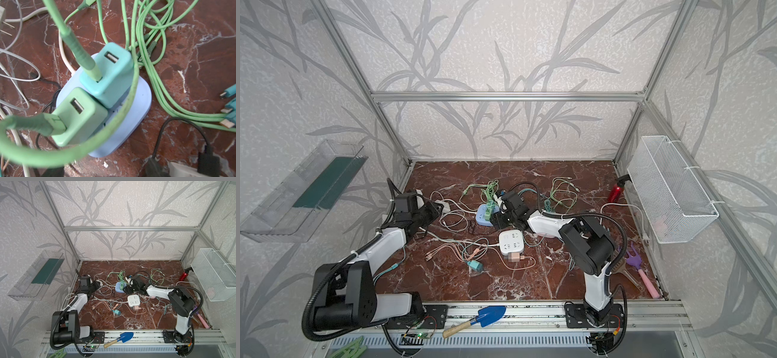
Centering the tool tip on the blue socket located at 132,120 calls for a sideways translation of 3.1 cm right.
